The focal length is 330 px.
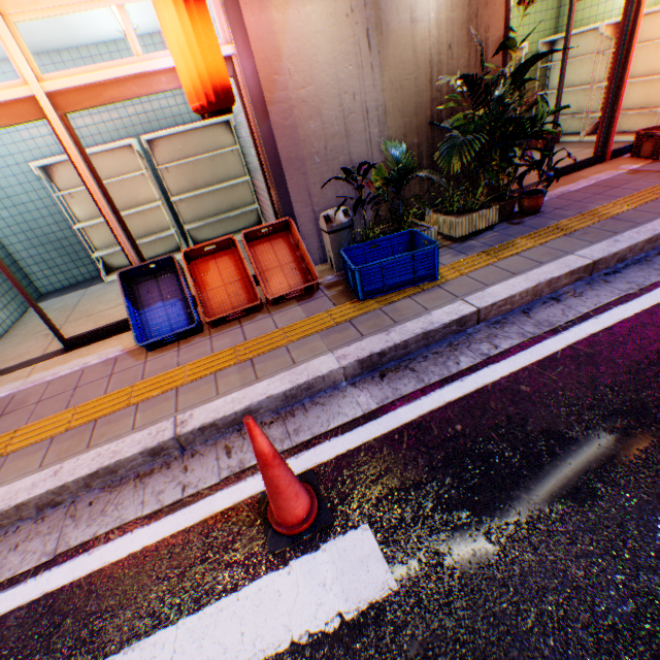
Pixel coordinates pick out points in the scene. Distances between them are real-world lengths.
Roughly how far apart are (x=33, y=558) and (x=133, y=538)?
0.67 metres

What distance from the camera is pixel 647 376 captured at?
2.30m

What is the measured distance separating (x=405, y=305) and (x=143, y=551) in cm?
280

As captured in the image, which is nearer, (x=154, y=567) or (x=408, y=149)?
(x=154, y=567)

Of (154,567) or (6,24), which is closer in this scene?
(154,567)

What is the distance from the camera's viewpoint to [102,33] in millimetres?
4664

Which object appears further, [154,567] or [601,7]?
[601,7]

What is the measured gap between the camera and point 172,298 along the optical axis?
381 cm

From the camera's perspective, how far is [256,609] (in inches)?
65.6

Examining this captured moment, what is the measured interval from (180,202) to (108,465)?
5244 mm

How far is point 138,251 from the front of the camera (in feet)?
12.6

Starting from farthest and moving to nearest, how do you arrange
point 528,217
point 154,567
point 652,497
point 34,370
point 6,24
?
point 528,217 > point 34,370 > point 6,24 > point 154,567 > point 652,497

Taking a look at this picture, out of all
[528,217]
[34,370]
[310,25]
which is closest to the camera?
[310,25]

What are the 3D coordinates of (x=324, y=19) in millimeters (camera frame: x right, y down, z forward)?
(-58, -3189, 3385)

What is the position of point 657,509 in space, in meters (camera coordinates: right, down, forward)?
(1.65, 0.91, 1.66)

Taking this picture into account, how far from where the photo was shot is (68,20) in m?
3.99

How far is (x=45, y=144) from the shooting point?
5324mm

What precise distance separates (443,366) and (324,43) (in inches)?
140

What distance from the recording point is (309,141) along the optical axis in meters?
3.87

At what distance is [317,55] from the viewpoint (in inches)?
138

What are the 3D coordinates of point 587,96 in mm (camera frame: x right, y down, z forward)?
(5385, -4888, 6906)

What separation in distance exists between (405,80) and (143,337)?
4.25 metres

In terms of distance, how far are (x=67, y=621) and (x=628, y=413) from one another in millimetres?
3525
